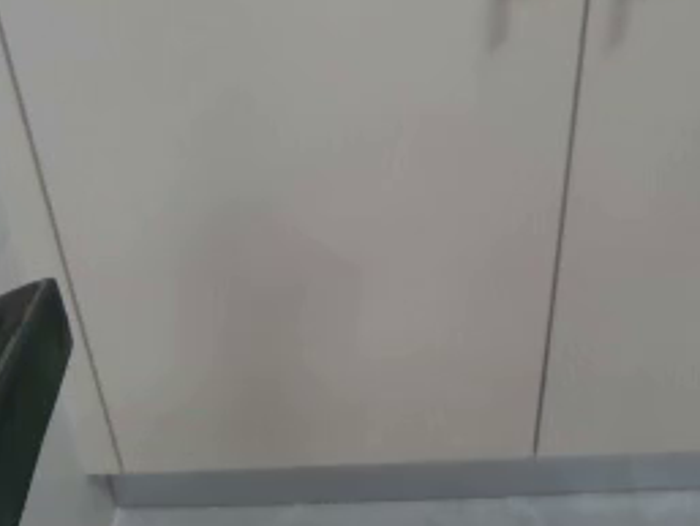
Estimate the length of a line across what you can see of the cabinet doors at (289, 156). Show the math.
Physical span ≈ 35.7 cm
Opposite edges: (39, 156), (565, 156)
Span in pixels = 565 - 39 = 526 px
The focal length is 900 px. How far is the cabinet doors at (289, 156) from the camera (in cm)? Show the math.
Distance from the camera = focal length · physical span / span in pixels = 900 · 35.7 / 526 = 61.1 cm
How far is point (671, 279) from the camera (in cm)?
67.8
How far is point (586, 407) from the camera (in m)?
0.756
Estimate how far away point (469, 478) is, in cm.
88.7
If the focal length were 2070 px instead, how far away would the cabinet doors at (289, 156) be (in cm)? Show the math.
Distance from the camera = focal length · physical span / span in pixels = 2070 · 35.7 / 526 = 140.5 cm
